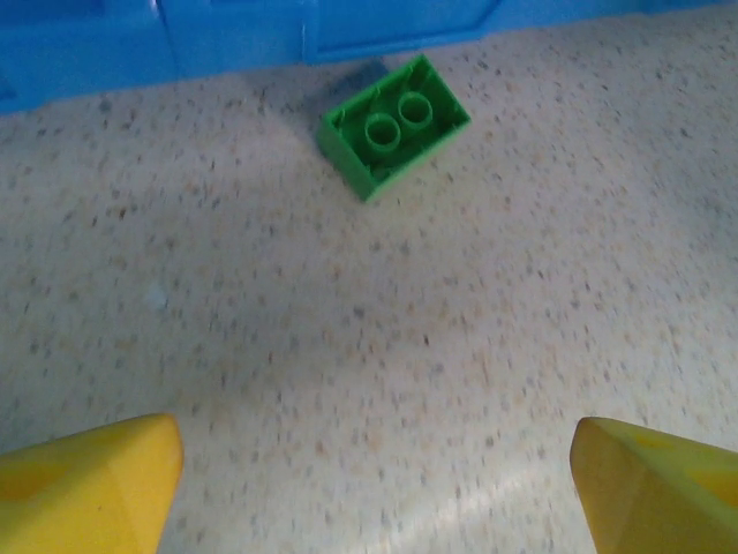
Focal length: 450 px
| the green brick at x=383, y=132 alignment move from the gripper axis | Right 0.2 cm, then up 4.5 cm. |
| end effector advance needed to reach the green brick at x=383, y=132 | 10.4 cm. |
